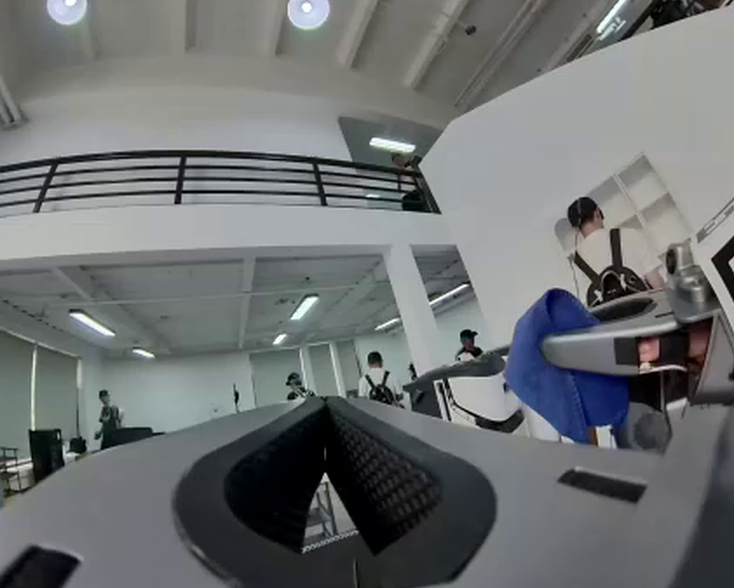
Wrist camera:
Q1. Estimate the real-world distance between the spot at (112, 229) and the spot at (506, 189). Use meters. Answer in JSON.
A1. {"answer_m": 3.8}

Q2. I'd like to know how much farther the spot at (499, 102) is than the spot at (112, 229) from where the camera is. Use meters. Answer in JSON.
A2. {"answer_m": 0.9}

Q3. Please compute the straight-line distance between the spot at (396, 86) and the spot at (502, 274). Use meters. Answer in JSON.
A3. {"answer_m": 4.5}

